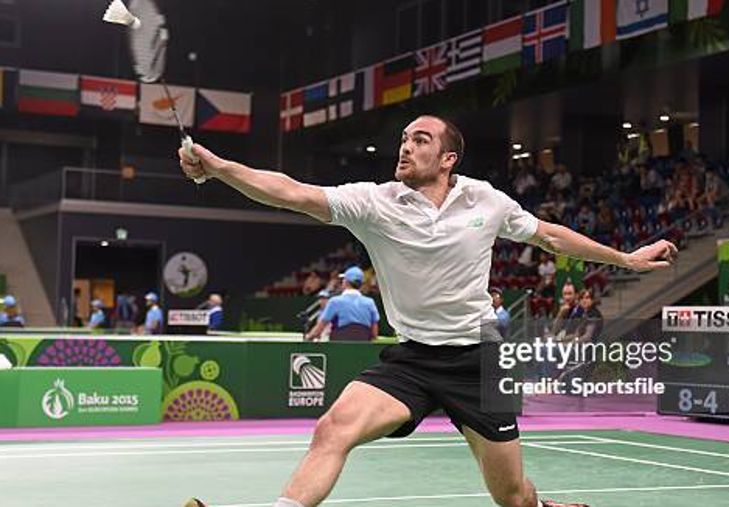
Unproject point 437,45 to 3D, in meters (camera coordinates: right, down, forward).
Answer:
(1.65, -4.68, 28.33)

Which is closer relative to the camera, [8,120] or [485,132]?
[485,132]

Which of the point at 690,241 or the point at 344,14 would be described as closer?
the point at 690,241

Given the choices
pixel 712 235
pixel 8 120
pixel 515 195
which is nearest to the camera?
pixel 712 235

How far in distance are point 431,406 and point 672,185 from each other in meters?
21.0

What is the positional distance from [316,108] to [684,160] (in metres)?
11.2

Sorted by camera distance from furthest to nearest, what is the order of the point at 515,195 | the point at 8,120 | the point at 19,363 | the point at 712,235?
1. the point at 8,120
2. the point at 515,195
3. the point at 712,235
4. the point at 19,363

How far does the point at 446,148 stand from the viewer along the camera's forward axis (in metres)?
5.26

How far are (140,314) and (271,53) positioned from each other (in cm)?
877

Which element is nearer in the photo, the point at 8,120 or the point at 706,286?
the point at 706,286

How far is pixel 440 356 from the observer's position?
5189mm

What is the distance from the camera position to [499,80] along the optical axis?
2646cm

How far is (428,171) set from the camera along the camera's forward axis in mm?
5195

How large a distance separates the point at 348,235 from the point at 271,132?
12.8ft

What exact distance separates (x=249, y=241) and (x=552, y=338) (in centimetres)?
1869

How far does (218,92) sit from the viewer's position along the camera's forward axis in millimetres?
36243

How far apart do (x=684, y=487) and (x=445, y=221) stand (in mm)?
3766

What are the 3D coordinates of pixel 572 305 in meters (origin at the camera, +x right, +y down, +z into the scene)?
(2.96, 0.74, 17.81)

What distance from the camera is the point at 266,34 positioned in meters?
37.7

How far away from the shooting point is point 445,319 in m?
5.17

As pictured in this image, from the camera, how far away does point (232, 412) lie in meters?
14.4

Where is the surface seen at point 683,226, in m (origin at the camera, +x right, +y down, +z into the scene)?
(5.92, -0.51, 23.24)

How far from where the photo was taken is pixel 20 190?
3537 centimetres
